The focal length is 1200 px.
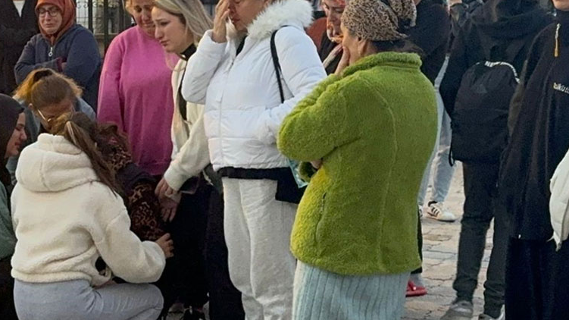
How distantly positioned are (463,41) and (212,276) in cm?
174

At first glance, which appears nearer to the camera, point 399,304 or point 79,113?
point 399,304

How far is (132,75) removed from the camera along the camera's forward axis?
6.11 m

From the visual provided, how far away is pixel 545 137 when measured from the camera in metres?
4.60

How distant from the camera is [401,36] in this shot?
13.3 ft

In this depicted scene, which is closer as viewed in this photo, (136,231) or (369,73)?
(369,73)

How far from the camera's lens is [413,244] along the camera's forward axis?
4.06 metres

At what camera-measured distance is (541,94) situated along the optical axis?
184 inches

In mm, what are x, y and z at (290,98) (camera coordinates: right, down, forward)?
(25, -257, 5002)

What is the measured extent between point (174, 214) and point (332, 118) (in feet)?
7.07

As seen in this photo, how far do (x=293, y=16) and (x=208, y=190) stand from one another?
3.91ft

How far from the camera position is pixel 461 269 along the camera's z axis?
6174 millimetres

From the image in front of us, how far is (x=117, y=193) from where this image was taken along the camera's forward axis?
5333mm

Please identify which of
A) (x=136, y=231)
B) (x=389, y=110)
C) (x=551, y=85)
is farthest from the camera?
(x=136, y=231)

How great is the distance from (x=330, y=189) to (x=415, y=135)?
333 mm

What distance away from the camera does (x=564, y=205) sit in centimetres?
420

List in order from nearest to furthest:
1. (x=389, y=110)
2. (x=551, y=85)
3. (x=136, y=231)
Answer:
(x=389, y=110) < (x=551, y=85) < (x=136, y=231)

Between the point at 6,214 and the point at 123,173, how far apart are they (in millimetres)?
574

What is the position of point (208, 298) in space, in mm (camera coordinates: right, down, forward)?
(-378, 691, 5983)

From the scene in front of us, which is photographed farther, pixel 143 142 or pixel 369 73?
pixel 143 142

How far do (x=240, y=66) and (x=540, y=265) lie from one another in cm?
149

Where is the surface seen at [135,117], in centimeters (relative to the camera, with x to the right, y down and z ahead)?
(-76, -21, 612)

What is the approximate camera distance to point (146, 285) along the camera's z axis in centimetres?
557
